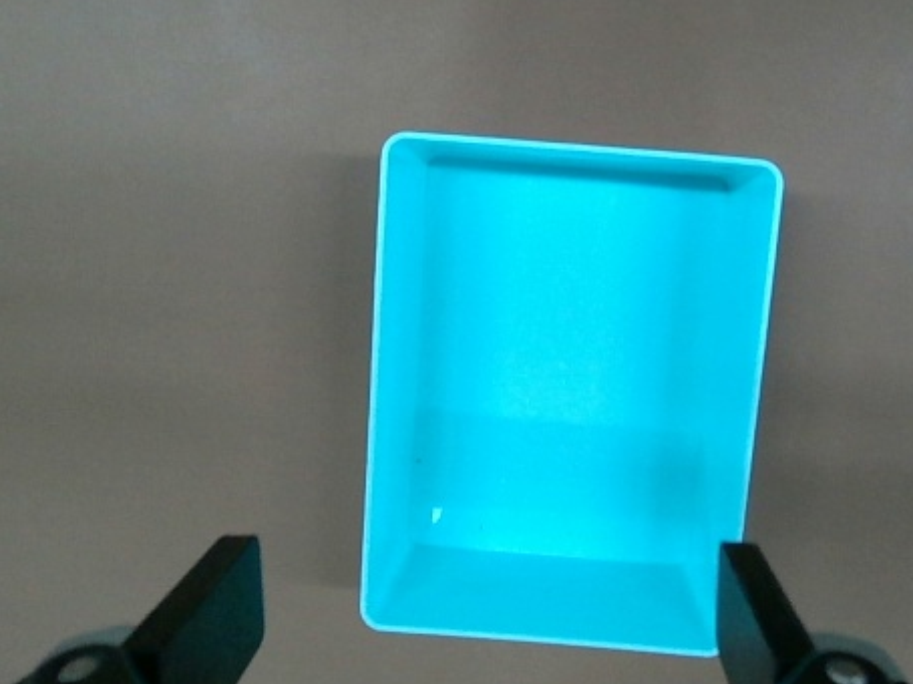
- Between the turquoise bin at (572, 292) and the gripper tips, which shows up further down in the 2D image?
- In the 2D image, the gripper tips appear further down.
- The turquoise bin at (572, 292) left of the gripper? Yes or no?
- no
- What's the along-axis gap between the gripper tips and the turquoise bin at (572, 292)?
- The approach-axis offset between the TCP and the turquoise bin at (572, 292) is 0.417 metres.
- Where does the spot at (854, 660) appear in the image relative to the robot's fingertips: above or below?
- In the image, the spot at (854, 660) is below the robot's fingertips.
